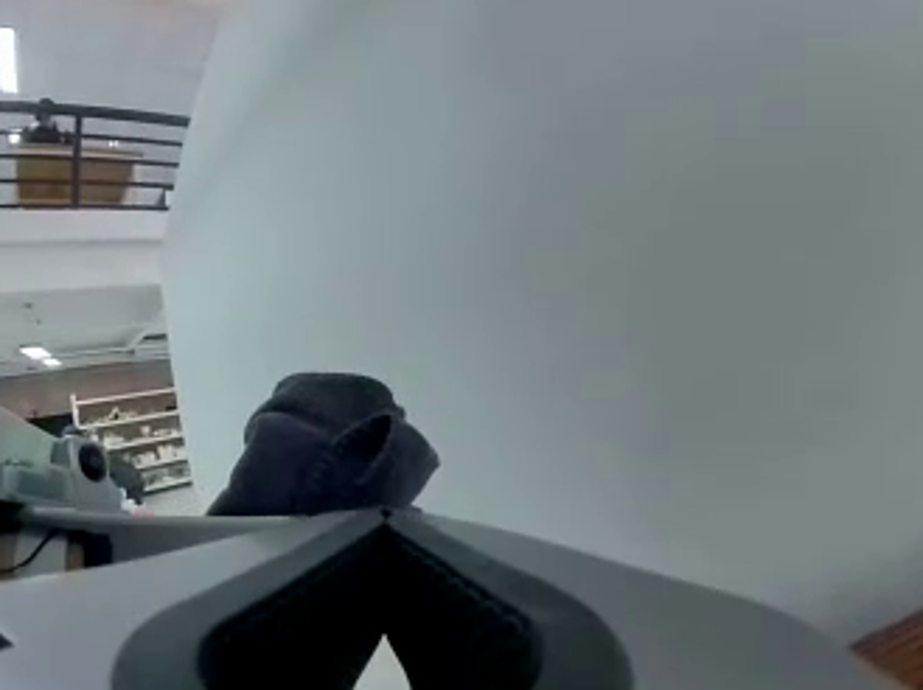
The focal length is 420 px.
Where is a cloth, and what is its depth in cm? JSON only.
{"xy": [321, 436], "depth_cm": 14.1}
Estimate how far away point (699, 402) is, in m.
0.175
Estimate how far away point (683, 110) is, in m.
0.171
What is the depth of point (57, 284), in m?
2.282
